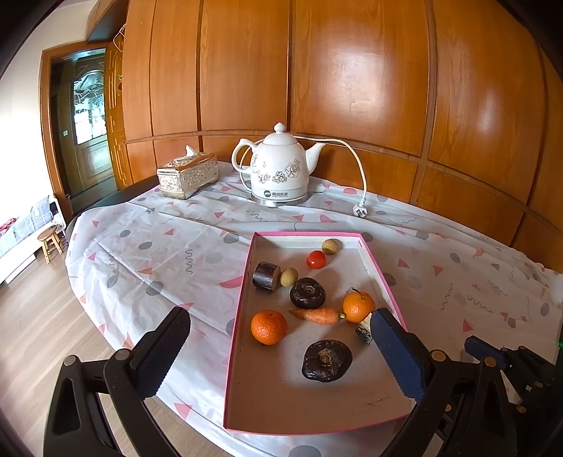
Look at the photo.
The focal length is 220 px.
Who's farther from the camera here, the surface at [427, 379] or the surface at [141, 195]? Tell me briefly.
The surface at [141, 195], by depth.
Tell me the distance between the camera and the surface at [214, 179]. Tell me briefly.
63.9 centimetres from the camera.
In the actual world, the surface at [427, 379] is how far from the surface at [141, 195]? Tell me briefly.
About 78.3 centimetres, straight-line.
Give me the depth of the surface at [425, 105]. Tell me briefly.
I'd say 34.6 centimetres.
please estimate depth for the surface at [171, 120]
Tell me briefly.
Looks like 73.2 centimetres.
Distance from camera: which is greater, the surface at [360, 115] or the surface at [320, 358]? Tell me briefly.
I think the surface at [360, 115].
